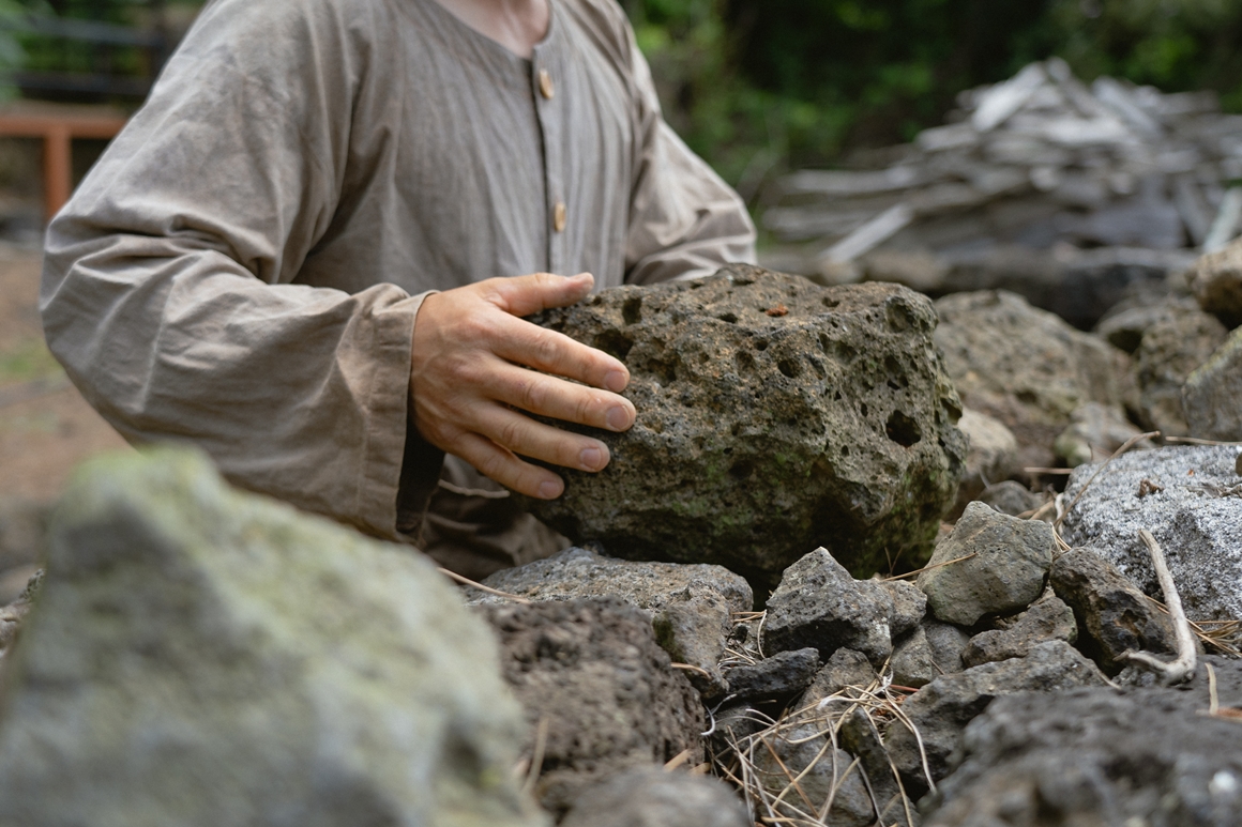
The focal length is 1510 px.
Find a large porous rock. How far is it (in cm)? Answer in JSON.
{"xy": [768, 425], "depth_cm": 108.2}
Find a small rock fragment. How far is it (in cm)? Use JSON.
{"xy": [987, 566], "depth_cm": 101.2}
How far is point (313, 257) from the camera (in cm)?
133.0
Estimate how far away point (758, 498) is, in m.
1.103
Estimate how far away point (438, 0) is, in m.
1.333
